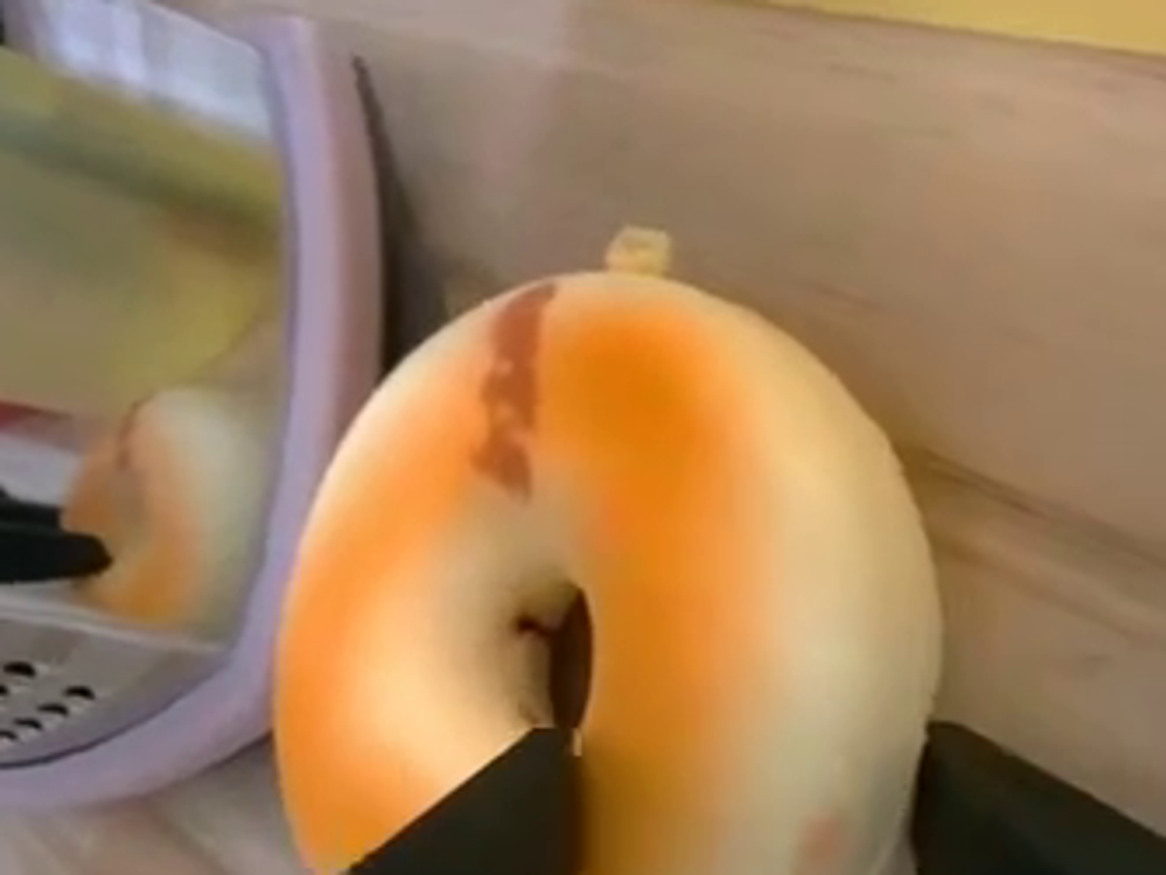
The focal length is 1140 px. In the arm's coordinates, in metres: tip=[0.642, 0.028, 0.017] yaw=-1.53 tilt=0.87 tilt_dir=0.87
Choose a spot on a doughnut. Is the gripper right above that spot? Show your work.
Doughnut: at (614, 656)
Going straight down, the gripper lands at: (773, 784)
Gap right in the image: about -0.008 m
Gap up in the image: about 0.011 m
Image right, in the arm's axes = (cos(yaw), sin(yaw)) = (cos(-1.53), sin(-1.53)) = (0.041, -0.999)
Image up, in the arm's axes = (-sin(yaw), cos(yaw)) = (0.999, 0.041)
Move = gap right * image right + gap up * image up = -0.008 * (0.041, -0.999) + 0.011 * (0.999, 0.041) = (0.011, 0.008) m
Goal = tip + move = (0.642, 0.028) + (0.011, 0.008) = (0.653, 0.036) m
Length of the move = sqrt(0.011^2 + 0.008^2) = 0.014 m
Lined up (within 0.02 m)? 0.014 < 0.02, so yes
